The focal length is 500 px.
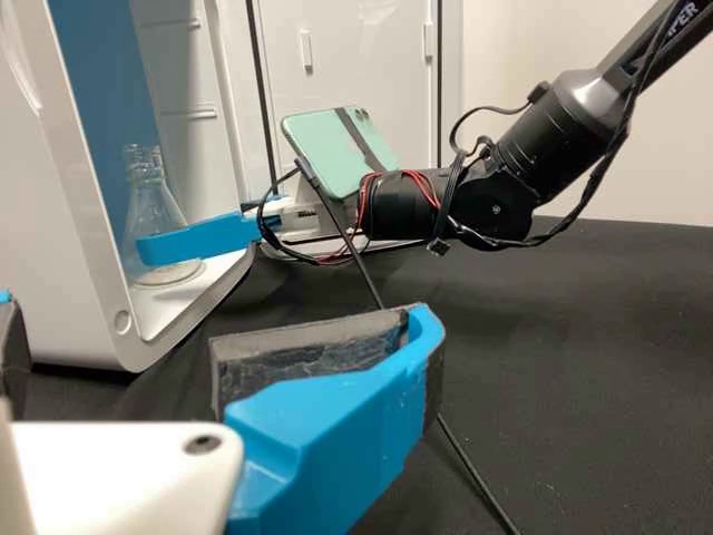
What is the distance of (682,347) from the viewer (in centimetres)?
41.1

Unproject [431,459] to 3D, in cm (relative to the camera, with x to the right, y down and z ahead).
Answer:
(4.9, 12.0, 31.7)

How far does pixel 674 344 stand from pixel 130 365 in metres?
0.440

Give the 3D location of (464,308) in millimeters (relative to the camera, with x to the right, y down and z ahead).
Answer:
(109, 38, 492)

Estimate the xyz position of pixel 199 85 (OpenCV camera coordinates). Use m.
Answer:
(-0.163, -0.196, 0.534)

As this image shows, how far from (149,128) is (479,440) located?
460 mm

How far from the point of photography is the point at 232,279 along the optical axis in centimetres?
56.1

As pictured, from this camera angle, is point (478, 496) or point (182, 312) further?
point (182, 312)

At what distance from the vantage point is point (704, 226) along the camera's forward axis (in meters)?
0.642

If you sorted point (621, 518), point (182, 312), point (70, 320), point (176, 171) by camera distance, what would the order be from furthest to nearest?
point (176, 171) > point (182, 312) > point (70, 320) > point (621, 518)

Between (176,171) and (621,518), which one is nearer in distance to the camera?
(621,518)

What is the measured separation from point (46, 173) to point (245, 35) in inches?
11.12

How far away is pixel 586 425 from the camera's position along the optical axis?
337 millimetres

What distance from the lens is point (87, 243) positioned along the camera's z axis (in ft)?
1.161

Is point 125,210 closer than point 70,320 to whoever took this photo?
No

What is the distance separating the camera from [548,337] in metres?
0.435

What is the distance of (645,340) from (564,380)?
98mm

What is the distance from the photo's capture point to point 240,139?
56.1 centimetres

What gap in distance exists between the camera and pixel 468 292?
0.520 m

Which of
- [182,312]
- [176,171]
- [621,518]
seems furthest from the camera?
[176,171]

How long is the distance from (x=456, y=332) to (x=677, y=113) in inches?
16.60

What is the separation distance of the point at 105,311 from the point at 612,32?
636 millimetres

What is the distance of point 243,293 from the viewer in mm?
552
